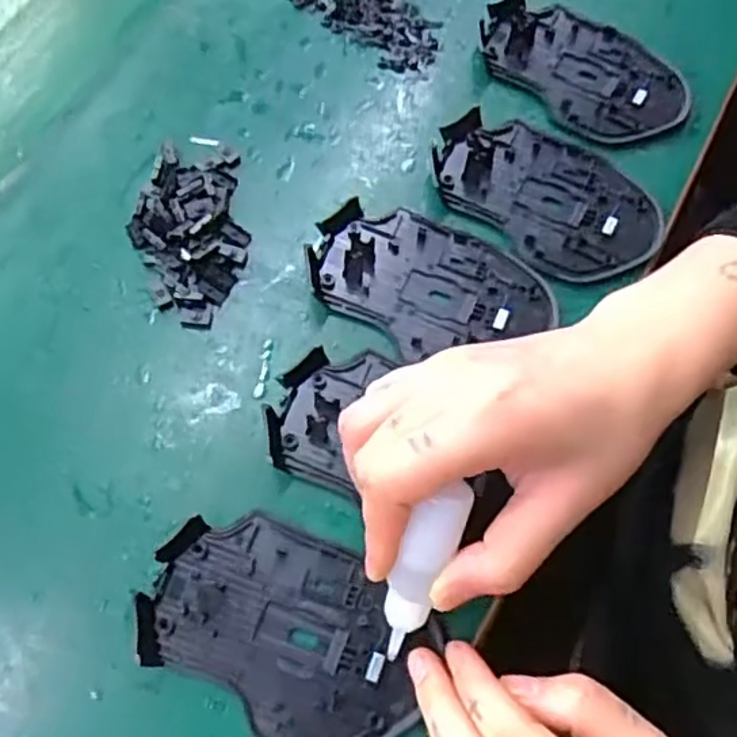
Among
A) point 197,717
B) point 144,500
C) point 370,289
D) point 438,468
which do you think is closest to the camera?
point 438,468

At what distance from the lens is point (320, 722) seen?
28.2cm

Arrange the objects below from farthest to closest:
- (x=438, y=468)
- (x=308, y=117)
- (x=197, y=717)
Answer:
(x=308, y=117) > (x=197, y=717) > (x=438, y=468)

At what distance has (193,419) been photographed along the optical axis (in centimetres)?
32.8

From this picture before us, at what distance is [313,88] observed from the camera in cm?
40.0

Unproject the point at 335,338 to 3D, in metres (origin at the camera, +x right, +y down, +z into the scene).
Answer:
(-0.015, -0.014, 0.343)

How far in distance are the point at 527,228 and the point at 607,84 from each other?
0.106 m

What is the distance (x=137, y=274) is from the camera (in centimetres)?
35.2

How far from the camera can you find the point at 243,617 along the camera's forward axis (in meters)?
0.295

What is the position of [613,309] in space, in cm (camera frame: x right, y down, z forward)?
(9.8, -2.4, 30.1)

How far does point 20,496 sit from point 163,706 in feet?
0.338

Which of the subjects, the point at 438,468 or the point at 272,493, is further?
the point at 272,493

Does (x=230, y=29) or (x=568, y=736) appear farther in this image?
(x=230, y=29)

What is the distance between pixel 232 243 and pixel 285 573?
0.512ft

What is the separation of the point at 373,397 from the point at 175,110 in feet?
0.696

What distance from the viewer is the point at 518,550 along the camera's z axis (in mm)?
257

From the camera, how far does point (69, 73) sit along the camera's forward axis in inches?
16.00

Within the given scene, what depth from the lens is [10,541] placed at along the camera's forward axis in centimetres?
30.3

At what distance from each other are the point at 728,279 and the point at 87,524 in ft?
0.898

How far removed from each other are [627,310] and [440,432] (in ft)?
0.343

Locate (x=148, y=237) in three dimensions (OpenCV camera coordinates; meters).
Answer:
(-0.104, -0.062, 0.355)

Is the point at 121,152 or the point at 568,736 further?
the point at 121,152

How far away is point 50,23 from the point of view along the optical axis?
16.82 inches
